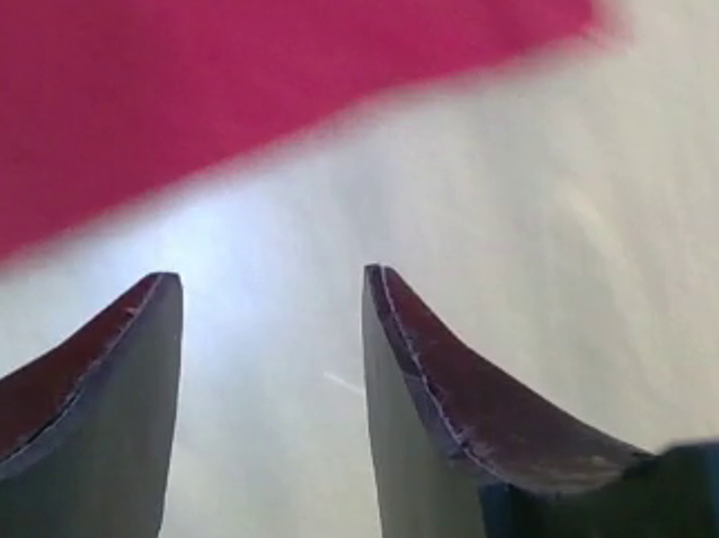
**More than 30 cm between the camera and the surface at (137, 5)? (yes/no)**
No.

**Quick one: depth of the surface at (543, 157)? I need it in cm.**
Maybe 27 cm.

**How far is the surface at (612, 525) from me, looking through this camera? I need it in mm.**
Estimated at 42 mm.

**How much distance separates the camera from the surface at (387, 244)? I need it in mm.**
Maybe 263 mm.

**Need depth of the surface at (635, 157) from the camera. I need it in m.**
Looks like 0.29 m.

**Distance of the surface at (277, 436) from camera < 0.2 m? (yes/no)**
No.

